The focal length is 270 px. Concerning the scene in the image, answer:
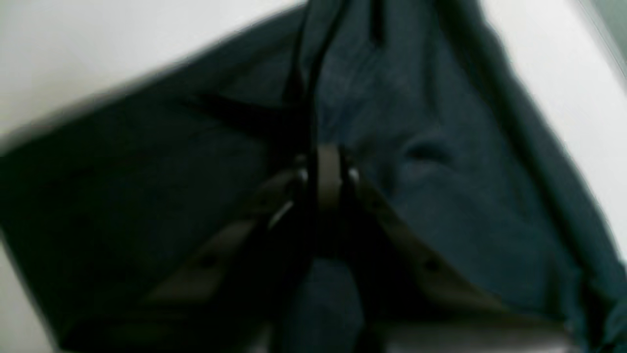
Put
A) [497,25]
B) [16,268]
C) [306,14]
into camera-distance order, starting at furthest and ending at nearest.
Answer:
[497,25]
[306,14]
[16,268]

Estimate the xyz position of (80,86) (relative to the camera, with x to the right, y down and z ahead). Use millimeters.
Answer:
(-97, -38, 107)

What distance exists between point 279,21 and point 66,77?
10.4cm

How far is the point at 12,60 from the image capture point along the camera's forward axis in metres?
0.099

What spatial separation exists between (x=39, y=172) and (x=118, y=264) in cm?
4.3

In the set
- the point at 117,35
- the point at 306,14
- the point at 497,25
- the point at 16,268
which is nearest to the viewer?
the point at 16,268

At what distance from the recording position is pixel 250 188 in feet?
0.413

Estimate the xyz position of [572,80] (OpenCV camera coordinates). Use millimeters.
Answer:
(284, -110, 293)

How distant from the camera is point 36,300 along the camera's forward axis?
0.293 ft

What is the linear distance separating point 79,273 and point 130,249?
1.7 cm

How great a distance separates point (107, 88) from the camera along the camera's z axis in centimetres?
11.0

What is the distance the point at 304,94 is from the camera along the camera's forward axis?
14.1cm

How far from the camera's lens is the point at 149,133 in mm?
112

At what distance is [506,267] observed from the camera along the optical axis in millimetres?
191

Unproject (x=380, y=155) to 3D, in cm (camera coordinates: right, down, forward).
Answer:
(3.7, -1.5, 16.1)

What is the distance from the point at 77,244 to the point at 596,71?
52.3cm

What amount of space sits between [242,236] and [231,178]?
5.8 centimetres

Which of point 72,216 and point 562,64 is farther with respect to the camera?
point 562,64

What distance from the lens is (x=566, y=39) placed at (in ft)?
1.018

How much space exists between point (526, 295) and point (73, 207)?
10.84 inches

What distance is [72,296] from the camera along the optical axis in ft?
0.296

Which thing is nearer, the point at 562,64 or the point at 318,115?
the point at 318,115
